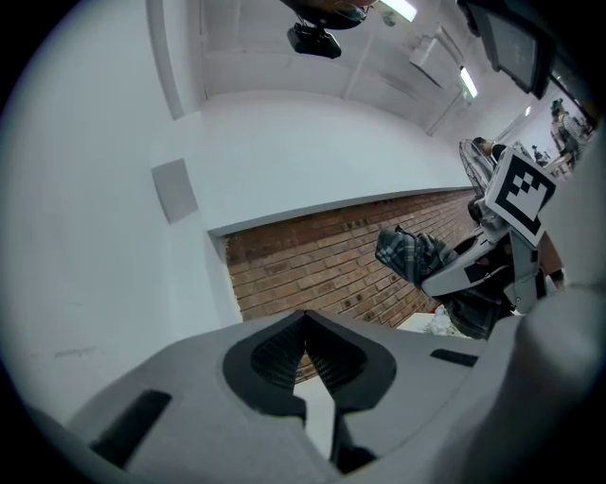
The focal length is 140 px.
Query: Report the depth value at the surface at (278, 187).
Result: 67.4 cm
Query: What's the camera depth reading for the point seen at (412, 254)?
Result: 15.9 cm
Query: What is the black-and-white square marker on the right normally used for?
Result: It is normally used to let a camera track position and orientation.
Query: Can you estimate how far the surface at (378, 312) is from the point seen at (412, 254)?
Result: 73.9 cm
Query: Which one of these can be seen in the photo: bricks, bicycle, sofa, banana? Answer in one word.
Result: Bricks
Query: Could you tell me how far apart the surface at (278, 187) and the surface at (396, 237) really are?
Result: 61.5 cm
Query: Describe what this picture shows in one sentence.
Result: A tilted fisheye view from a gripper shows its black fingers in front of white walls and a brick section, with another device carrying a square marker and holding dark plaid fabric on the right.
